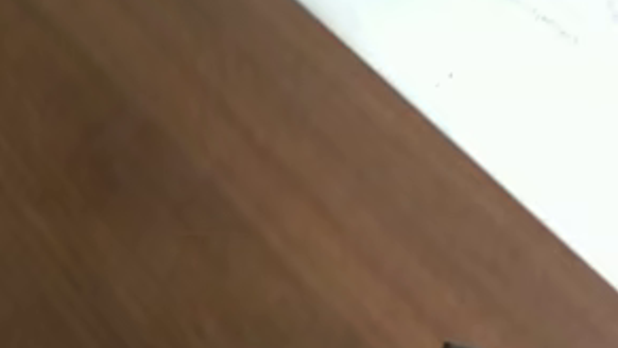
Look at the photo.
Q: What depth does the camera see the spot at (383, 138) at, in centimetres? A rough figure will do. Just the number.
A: 41
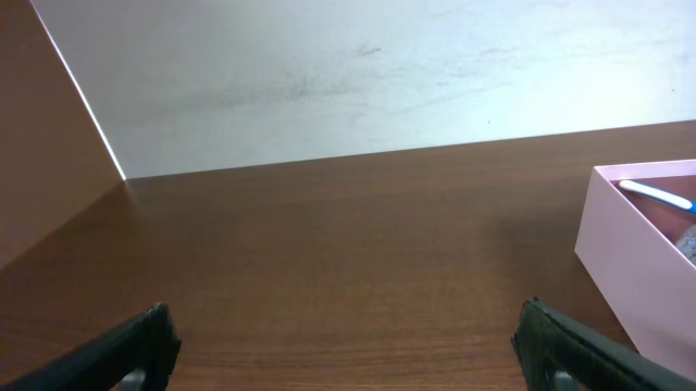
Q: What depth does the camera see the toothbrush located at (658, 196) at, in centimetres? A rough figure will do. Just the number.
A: 29
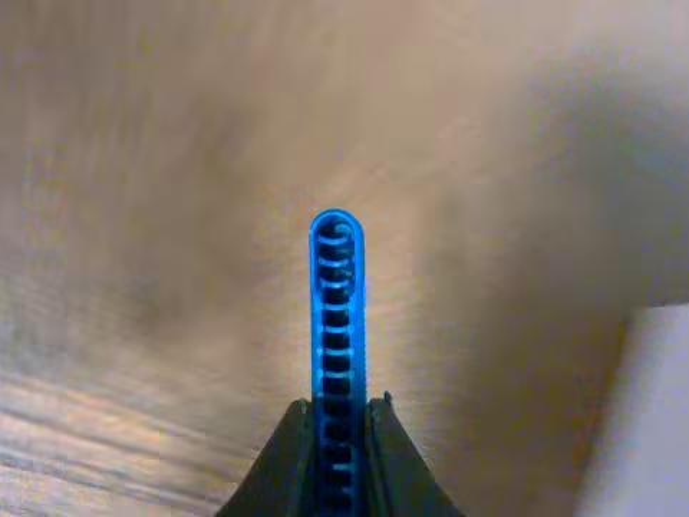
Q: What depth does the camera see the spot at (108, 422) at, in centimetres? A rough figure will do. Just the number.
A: 12
